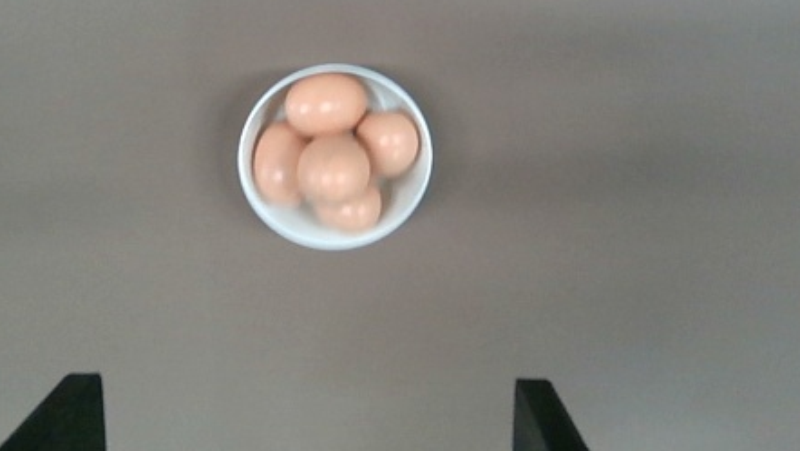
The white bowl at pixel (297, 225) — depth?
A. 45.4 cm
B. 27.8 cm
A. 45.4 cm
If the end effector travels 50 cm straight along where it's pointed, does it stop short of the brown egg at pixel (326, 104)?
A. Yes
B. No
B. No
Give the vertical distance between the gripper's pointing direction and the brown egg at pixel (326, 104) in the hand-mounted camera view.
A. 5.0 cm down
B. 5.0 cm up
B. 5.0 cm up
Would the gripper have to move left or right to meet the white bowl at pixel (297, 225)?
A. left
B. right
A. left
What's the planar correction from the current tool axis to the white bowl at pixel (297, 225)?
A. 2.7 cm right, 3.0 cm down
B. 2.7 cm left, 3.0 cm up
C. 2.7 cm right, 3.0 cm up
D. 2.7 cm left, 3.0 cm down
D. 2.7 cm left, 3.0 cm down
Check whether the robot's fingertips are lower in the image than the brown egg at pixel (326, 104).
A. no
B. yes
B. yes
